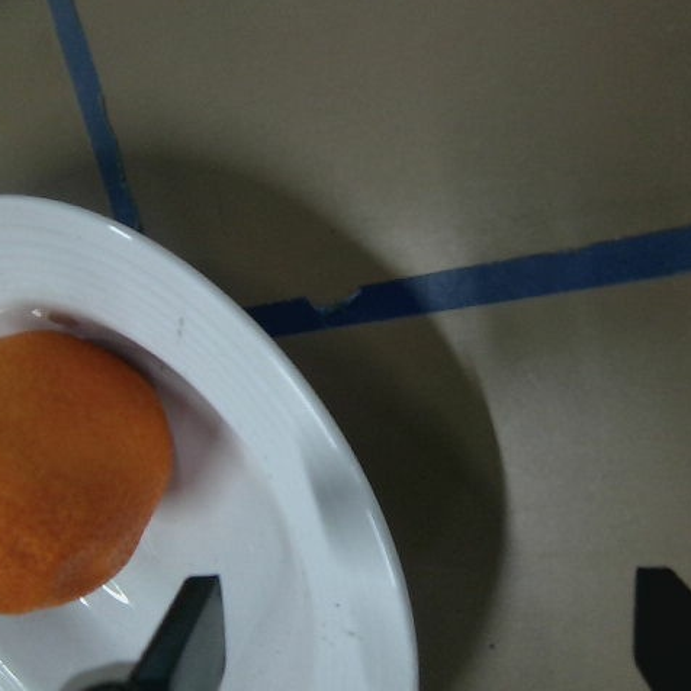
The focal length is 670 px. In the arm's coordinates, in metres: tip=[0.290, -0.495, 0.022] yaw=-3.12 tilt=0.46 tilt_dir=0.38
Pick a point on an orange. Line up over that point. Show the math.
Orange: at (41, 440)
Spot straight below the gripper: (460, 537)
Offset right in the image ≈ -0.092 m
Offset up in the image ≈ 0.033 m
Image right, in the arm's axes = (cos(yaw), sin(yaw)) = (cos(-3.12), sin(-3.12)) = (-1.000, -0.022)
Image up, in the arm's axes = (-sin(yaw), cos(yaw)) = (0.022, -1.000)
Move = offset right × image right + offset up × image up = -0.092 × (-1.000, -0.022) + 0.033 × (0.022, -1.000) = (0.093, -0.031) m
New position = tip + move = (0.290, -0.495) + (0.093, -0.031) = (0.383, -0.526) m
Distance to move = √(0.093² + (-0.031)²) = 0.098 m
Lined up before moving (within 0.02 m)? 0.098 ≥ 0.02, so no
